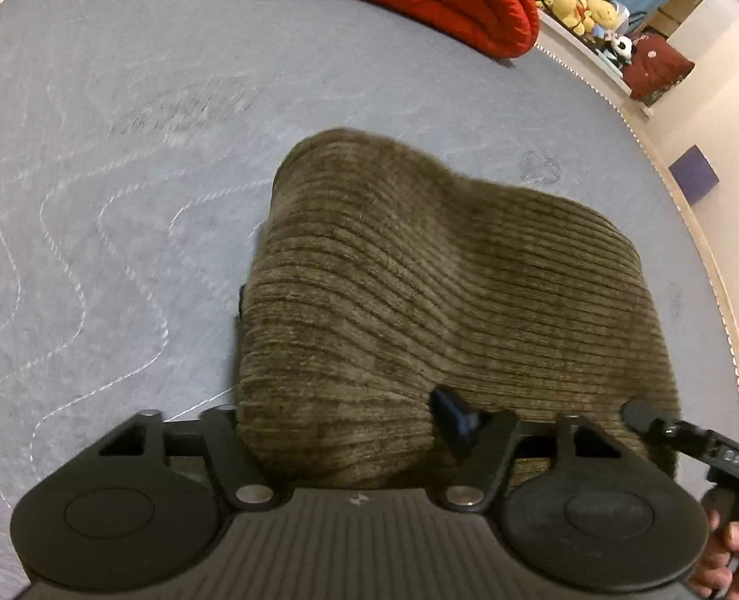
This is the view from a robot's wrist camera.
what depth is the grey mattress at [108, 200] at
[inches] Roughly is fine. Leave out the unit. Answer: 7
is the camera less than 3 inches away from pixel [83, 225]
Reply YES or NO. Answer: NO.
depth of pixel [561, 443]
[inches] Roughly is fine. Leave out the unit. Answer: 3
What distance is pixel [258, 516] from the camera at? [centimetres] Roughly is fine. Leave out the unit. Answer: 5
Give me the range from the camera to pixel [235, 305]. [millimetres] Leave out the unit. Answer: 184
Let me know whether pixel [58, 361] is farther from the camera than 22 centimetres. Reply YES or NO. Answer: NO.
